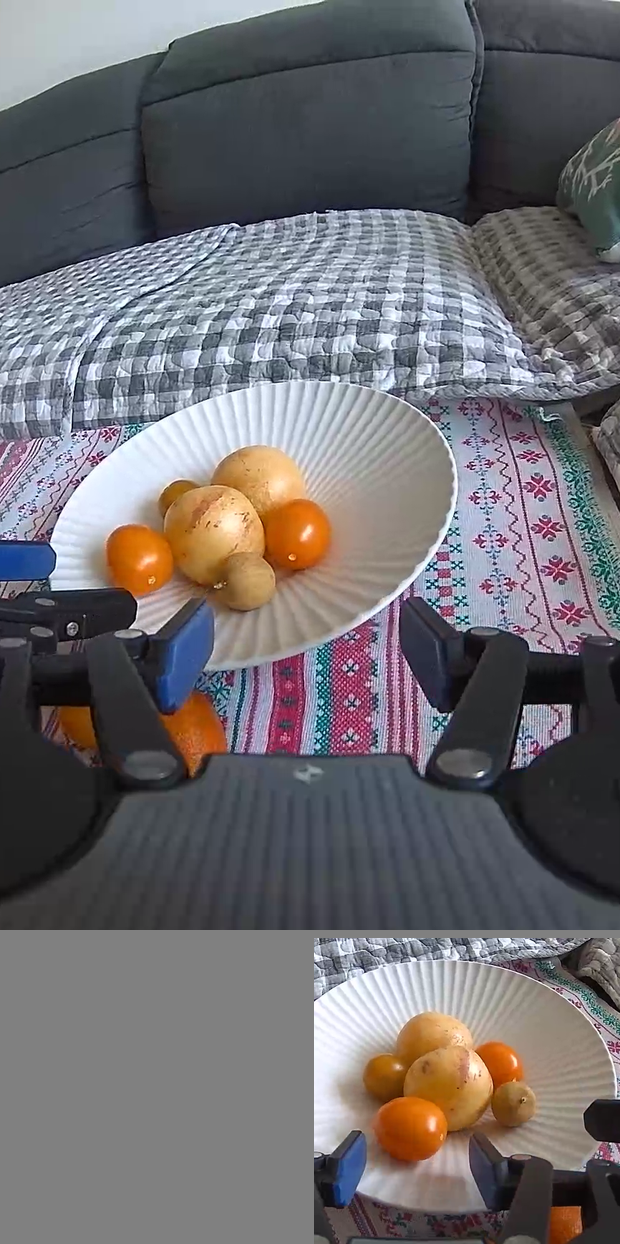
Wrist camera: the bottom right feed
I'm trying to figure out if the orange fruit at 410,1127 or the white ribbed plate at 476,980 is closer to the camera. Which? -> The orange fruit.
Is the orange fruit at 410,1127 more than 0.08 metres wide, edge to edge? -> No.
